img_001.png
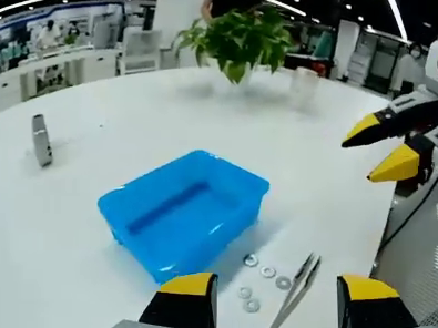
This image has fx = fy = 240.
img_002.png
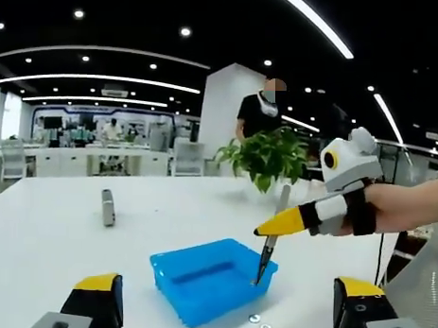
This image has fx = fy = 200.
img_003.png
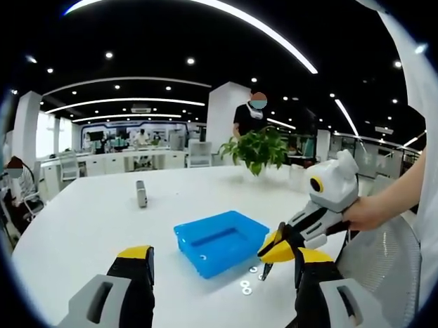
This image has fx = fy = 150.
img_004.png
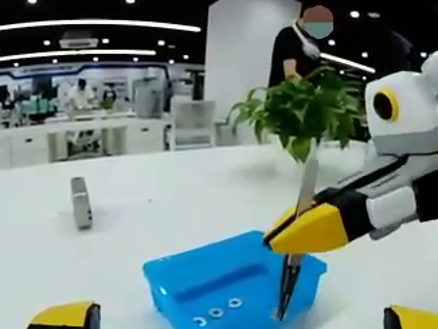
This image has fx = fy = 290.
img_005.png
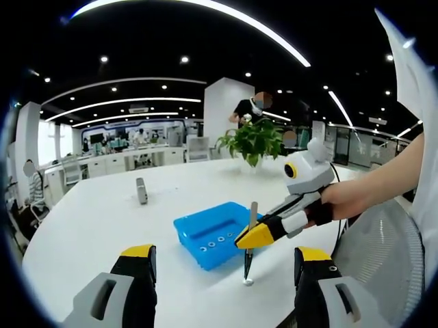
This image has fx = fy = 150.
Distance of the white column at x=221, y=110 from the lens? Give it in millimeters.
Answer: 3027 mm
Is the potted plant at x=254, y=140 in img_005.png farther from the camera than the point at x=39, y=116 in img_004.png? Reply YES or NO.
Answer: NO
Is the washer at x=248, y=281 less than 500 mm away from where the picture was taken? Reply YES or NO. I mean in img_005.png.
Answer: YES
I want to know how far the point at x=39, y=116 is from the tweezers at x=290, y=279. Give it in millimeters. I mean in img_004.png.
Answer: 5493 mm
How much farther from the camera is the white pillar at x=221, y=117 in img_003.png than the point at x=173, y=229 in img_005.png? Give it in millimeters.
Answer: 3040 mm
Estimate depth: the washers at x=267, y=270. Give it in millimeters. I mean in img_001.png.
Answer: 227 mm
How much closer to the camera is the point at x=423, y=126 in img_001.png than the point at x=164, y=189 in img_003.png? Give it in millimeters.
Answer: 483 mm
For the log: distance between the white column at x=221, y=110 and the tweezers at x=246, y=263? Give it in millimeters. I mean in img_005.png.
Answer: 3303 mm
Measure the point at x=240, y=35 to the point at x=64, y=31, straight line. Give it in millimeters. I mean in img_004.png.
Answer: 3645 mm
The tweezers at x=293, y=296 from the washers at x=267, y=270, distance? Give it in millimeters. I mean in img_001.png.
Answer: 41 mm
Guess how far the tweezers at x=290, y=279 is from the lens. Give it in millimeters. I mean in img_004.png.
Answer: 179 mm
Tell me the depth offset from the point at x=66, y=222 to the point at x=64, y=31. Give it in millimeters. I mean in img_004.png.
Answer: 3909 mm
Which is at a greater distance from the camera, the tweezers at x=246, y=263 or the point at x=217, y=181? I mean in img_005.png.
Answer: the point at x=217, y=181
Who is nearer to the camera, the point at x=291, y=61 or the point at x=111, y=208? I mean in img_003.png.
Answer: the point at x=111, y=208
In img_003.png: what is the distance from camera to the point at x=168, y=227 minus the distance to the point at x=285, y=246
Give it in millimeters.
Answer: 195 mm
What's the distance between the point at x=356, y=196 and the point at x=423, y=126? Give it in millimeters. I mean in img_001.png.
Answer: 189 mm
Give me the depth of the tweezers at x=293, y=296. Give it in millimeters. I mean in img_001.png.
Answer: 197 mm
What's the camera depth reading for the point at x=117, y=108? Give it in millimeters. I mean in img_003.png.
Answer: 4430 mm
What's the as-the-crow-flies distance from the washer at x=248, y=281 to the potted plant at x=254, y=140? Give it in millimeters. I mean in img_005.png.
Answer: 639 mm
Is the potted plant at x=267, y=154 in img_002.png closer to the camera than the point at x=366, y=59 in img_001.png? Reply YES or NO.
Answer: YES
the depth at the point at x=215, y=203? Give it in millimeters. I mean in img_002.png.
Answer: 758 mm
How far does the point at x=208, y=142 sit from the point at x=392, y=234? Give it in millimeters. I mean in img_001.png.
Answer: 377 mm
